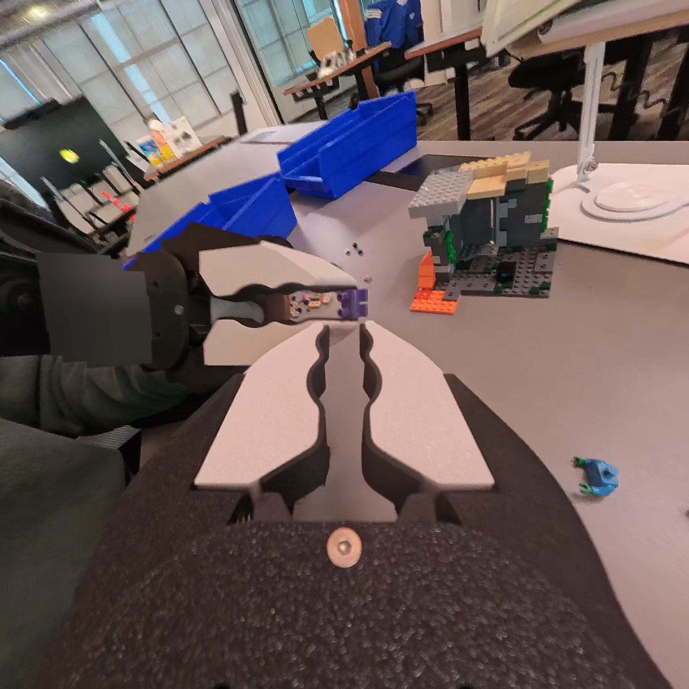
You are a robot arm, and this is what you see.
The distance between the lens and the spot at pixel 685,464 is 6.6 in.
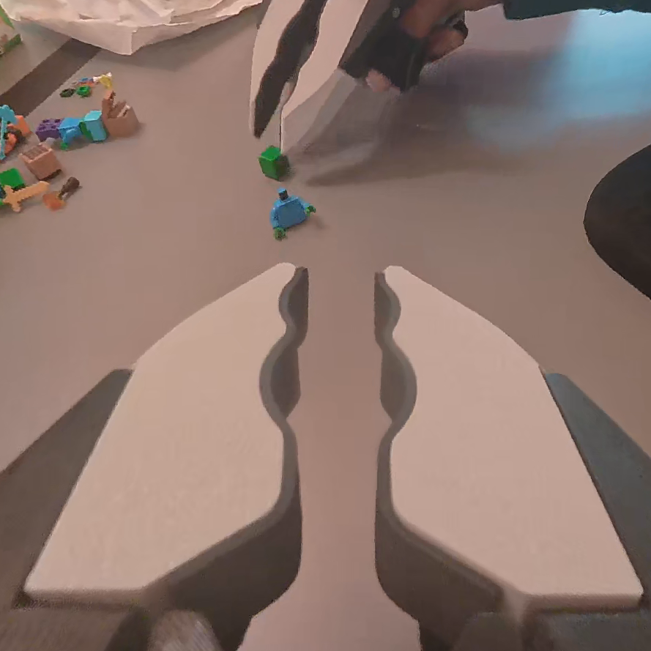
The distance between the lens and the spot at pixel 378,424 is 8.8 in.
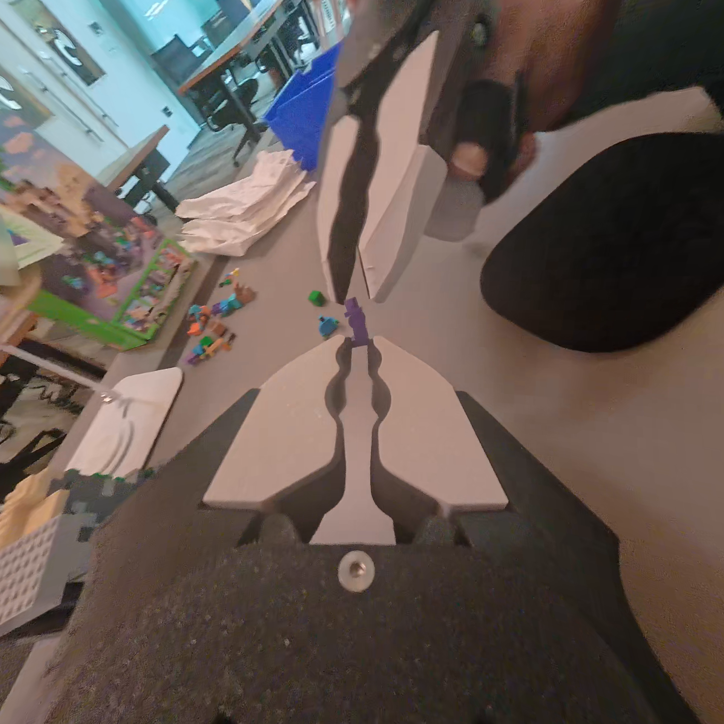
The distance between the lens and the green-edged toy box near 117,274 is 17.9 in.
